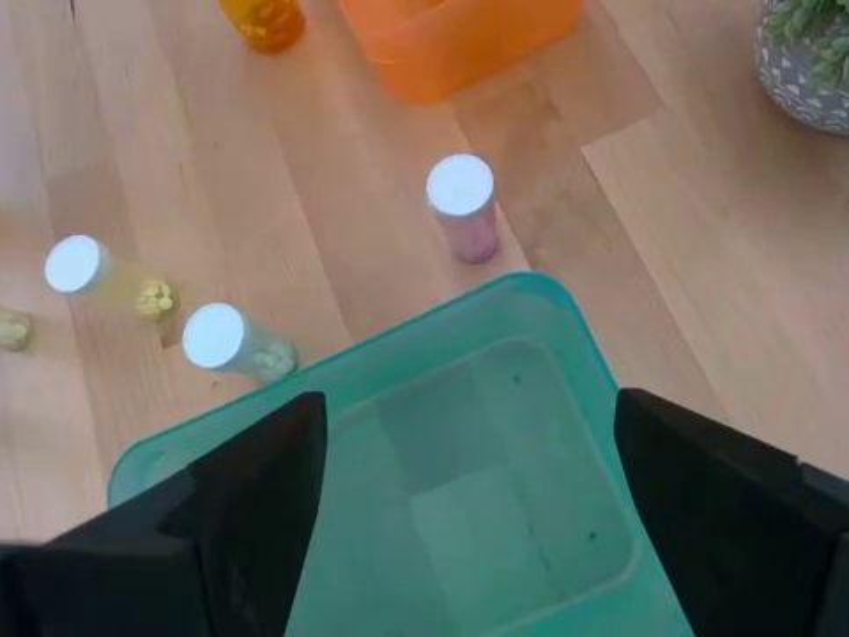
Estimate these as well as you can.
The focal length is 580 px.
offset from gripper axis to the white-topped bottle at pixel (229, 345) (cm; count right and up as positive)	-9, -3
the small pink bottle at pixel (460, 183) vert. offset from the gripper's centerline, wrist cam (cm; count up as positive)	3
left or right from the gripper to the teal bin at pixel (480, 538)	right
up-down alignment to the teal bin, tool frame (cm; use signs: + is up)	-12
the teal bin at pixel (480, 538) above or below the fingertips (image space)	below
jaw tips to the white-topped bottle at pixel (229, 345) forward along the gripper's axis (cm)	11
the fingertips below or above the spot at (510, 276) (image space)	below
